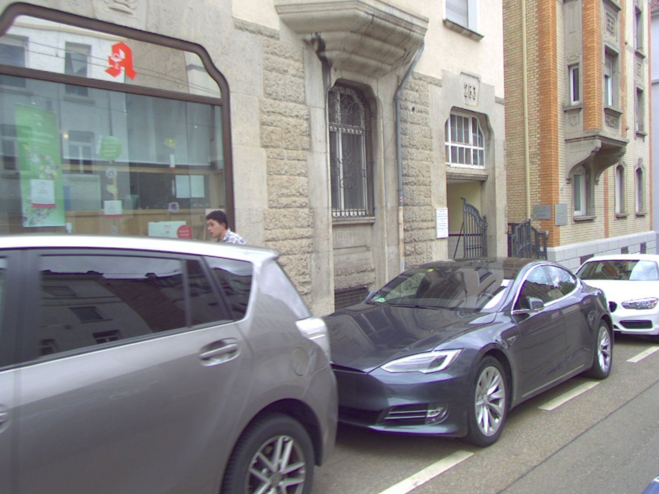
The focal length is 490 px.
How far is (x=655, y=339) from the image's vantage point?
28.4 feet

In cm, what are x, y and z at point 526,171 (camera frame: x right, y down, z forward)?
(584, -219, 1529)

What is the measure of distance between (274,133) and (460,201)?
23.9 feet

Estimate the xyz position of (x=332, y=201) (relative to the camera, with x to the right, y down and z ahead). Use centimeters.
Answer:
(4, -74, 837)

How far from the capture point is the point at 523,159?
605 inches

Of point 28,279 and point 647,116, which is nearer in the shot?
point 28,279

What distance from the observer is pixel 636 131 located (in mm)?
20744

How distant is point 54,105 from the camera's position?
5249mm

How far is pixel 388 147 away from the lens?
907 centimetres

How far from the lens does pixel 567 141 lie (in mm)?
15473

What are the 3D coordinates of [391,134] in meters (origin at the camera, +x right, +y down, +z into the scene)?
(1.12, -2.00, 9.14)

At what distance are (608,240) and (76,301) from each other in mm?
18625

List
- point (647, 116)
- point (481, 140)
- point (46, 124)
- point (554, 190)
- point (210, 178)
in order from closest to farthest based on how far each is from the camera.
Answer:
point (46, 124) < point (210, 178) < point (481, 140) < point (554, 190) < point (647, 116)

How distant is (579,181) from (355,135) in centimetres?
1173

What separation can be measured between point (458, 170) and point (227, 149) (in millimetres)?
6364

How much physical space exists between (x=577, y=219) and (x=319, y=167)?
37.2 ft

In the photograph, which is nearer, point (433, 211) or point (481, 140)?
point (433, 211)

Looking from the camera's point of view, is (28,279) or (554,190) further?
(554,190)

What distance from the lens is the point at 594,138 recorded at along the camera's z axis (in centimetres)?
1508

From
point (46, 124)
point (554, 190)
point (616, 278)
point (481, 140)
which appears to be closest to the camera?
point (46, 124)

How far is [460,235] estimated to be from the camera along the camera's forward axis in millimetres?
12952

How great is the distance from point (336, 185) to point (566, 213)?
9609mm

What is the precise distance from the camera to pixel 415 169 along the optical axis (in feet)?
31.6
